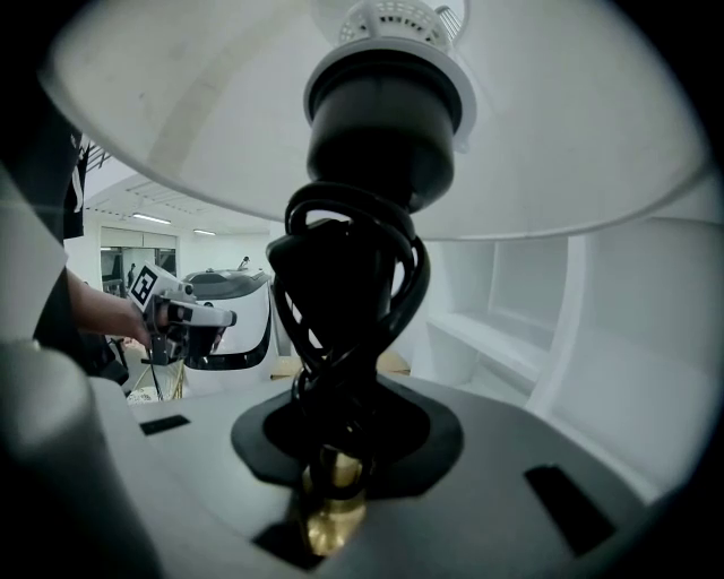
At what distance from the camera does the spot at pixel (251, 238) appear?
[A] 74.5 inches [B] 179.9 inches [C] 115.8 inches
B
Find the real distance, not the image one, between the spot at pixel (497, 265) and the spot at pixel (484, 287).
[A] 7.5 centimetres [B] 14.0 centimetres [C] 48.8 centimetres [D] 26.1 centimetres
A
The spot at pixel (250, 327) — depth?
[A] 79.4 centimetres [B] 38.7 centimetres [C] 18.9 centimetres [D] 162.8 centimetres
A
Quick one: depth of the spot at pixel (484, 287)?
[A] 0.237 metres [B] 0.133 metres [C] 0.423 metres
C
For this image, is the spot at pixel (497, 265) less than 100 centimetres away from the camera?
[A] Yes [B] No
A
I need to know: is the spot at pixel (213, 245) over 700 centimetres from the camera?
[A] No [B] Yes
A
